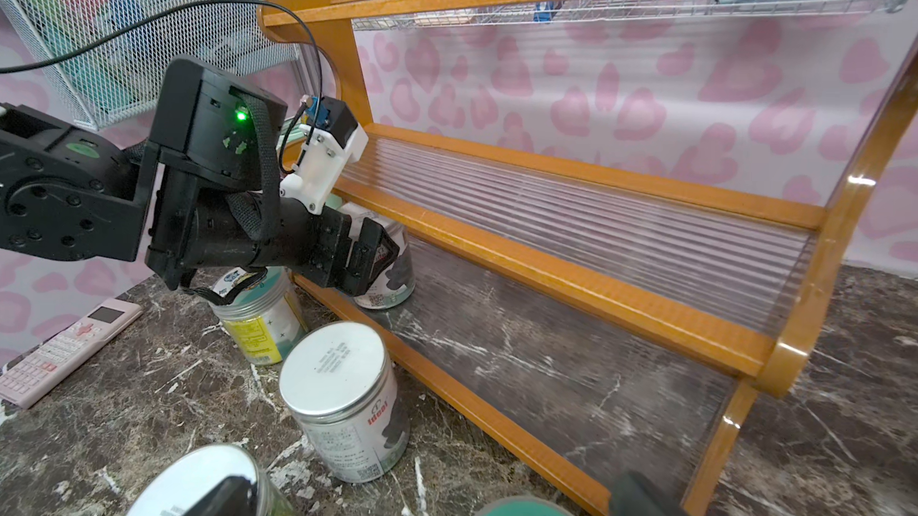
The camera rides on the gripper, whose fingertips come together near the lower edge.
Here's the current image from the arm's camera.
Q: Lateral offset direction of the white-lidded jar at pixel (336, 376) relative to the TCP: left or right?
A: left
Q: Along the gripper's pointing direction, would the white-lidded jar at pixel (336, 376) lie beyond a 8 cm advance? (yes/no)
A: yes
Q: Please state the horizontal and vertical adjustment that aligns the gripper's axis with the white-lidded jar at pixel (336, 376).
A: left by 6.9 cm / down by 9.4 cm
